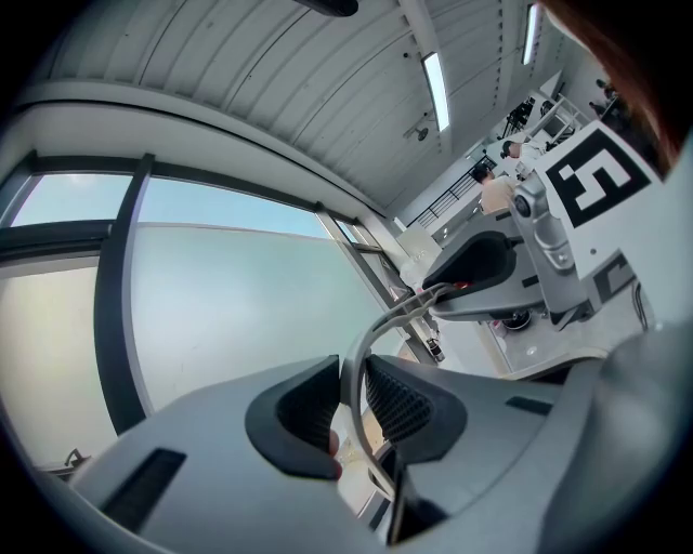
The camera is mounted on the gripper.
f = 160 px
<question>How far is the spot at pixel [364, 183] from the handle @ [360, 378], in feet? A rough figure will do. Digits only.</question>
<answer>9</answer>
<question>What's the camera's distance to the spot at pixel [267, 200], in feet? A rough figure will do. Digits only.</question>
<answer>5</answer>
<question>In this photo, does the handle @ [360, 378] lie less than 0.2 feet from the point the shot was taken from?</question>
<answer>No.</answer>
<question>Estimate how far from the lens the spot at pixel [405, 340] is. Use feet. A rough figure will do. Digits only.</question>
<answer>5</answer>
